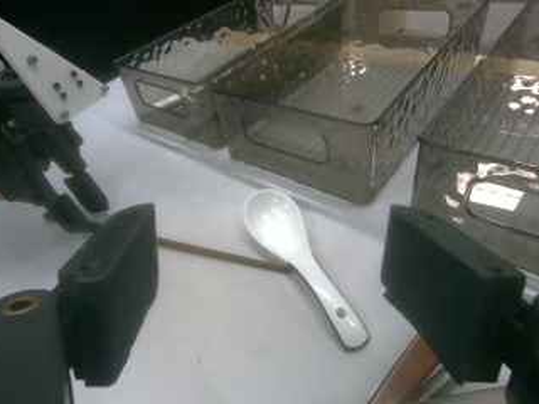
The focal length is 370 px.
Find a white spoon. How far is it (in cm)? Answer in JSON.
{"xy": [273, 217], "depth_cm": 28.5}
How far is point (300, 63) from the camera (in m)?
0.42
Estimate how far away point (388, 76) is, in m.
0.43
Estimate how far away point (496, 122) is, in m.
0.33
